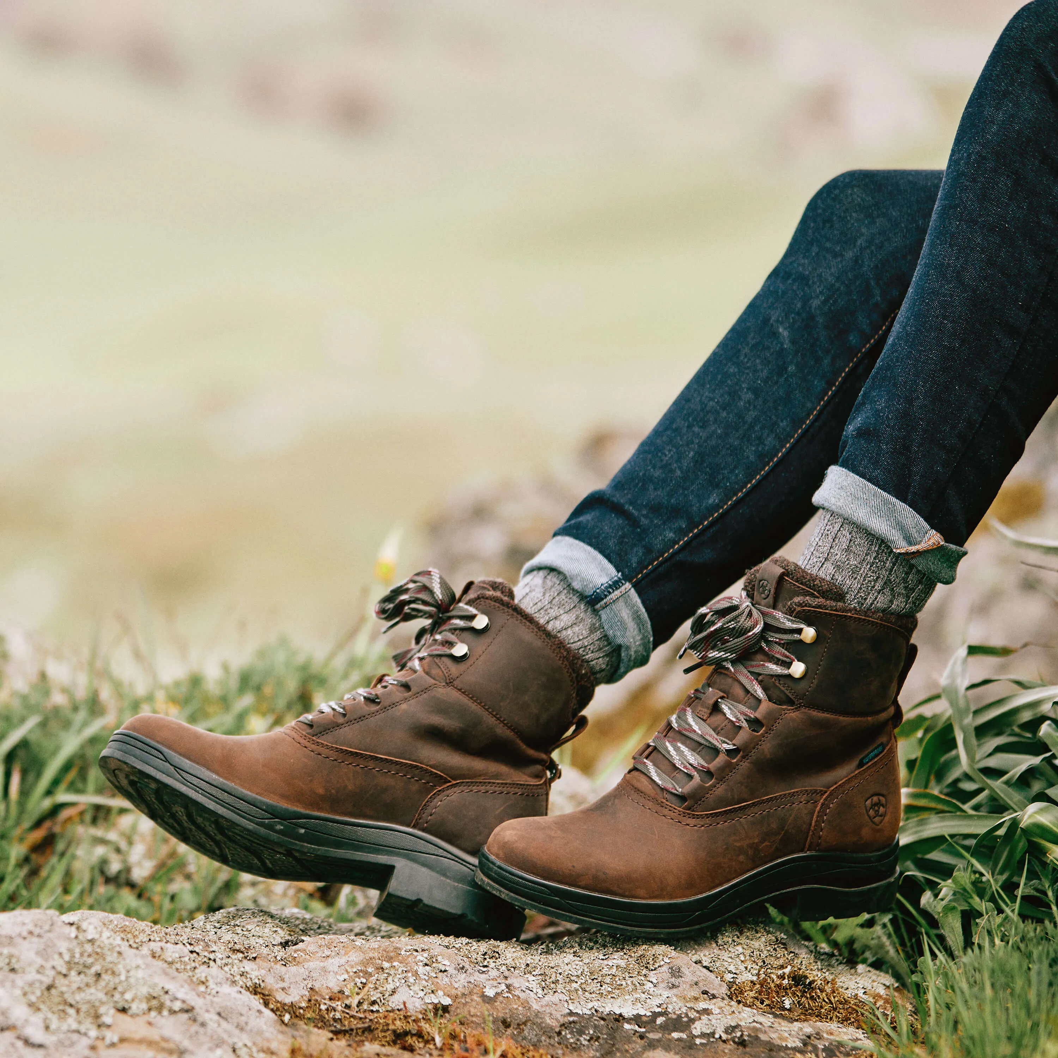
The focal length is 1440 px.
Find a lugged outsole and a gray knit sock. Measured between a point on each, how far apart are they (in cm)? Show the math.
Lugged outsole: pixel (309, 842), depth ≈ 92.7 cm
Gray knit sock: pixel (865, 567), depth ≈ 88.8 cm
Gap in the image plane ≈ 39.3 cm
Depth gap = 92.7 - 88.8 = 3.9 cm
Distance = √(gap in the image plane² + depth gap²) = √(39.3² + 3.9²) = 39.5 cm
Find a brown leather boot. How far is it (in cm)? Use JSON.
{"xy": [383, 764], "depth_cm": 94.9}
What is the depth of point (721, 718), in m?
0.92
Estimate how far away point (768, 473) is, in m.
1.00
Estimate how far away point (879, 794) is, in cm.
92.6
